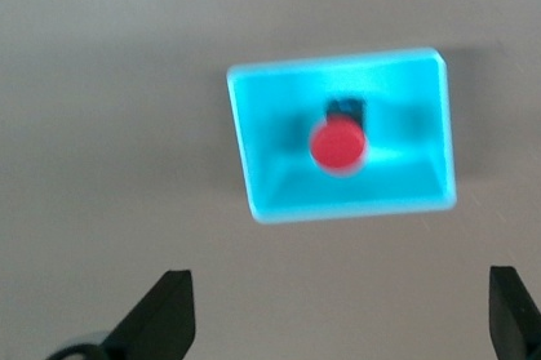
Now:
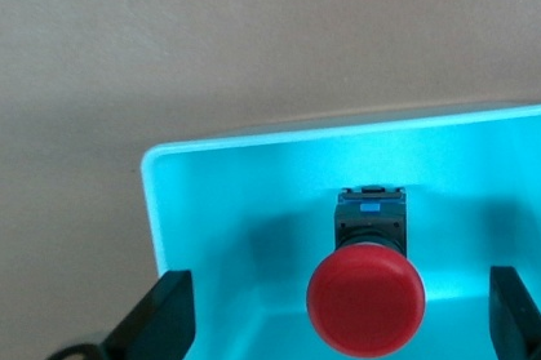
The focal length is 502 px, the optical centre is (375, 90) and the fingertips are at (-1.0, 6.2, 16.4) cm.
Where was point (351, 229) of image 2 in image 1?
[333, 114]
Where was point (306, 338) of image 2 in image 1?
[310, 177]
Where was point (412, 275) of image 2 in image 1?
[359, 134]
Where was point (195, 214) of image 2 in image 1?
[252, 110]
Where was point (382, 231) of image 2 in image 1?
[348, 116]
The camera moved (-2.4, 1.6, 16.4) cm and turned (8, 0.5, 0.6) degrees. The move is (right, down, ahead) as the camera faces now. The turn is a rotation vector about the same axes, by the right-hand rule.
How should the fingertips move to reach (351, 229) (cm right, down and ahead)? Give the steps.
Match in image 1: (333, 114)
Lens distortion: small
With the camera's turn undone = (333, 114) rotated by (-8, -0.5, -0.6) degrees = (328, 186)
Disparity in y = 186 - 229 = -43 px
Pixels from centre = 186 - 90 = 96 px
Depth = (focal length * move down - pixels from centre * move ahead) / disparity = (502 * 1.6 - 96 * 16.4) / (-43) = (803.2 - 1574.4) / (-43) = -771.2 / (-43) = 17.9 cm
Right of the camera = (x - centre x) * depth / focal length = (351 - 375) * 17.9 / 502 = -0.9 cm
Down from the camera = (y - centre y) * depth / focal length = (229 - 90) * 17.9 / 502 = 5.0 cm
Offset = (right, down, depth) - fingertips = (-0.9, 5.0, 17.9) - (-1.0, 6.2, 16.4) = (0.1, -1.2, 1.5) cm
Is that point where the fingertips would close? maybe
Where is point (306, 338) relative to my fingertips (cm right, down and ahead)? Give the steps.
Match in image 1: (310, 177)
Lens distortion: small
With the camera's turn undone = (310, 177) rotated by (-8, -0.5, -0.6) degrees = (304, 252)
Disparity in y = 252 - 338 = -86 px
Pixels from centre = 252 - 90 = 162 px
Depth = (focal length * move down - pixels from centre * move ahead) / disparity = (502 * 1.6 - 162 * 16.4) / (-86) = (803.2 - 2656.8) / (-86) = -1853.6 / (-86) = 21.6 cm
Right of the camera = (x - centre x) * depth / focal length = (306 - 375) * 21.6 / 502 = -3.0 cm
Down from the camera = (y - centre y) * depth / focal length = (338 - 90) * 21.6 / 502 = 10.7 cm
Offset = (right, down, depth) - fingertips = (-3.0, 10.7, 21.6) - (-1.0, 6.2, 16.4) = (-2.0, 4.5, 5.2) cm
Is that point where the fingertips would close? no
